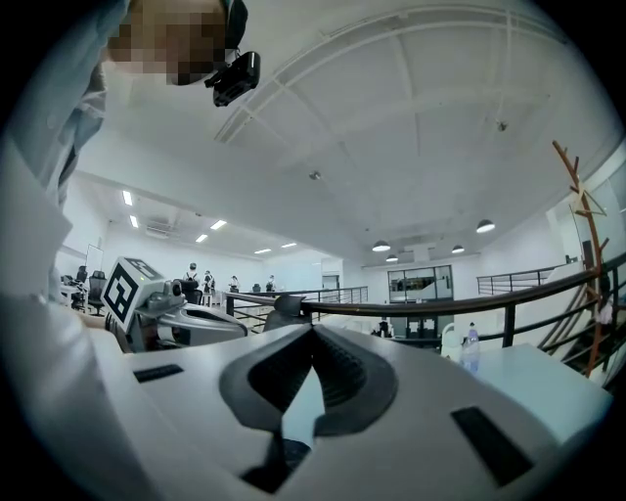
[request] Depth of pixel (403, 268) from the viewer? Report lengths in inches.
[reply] 234.7in
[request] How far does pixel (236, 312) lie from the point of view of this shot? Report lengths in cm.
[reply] 182.4cm
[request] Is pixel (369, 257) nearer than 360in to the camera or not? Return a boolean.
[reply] true
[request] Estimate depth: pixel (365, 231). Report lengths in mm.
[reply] 5541mm
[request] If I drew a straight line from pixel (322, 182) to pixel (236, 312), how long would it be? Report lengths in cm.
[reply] 318.5cm
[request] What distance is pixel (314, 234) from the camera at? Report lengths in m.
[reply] 3.741m
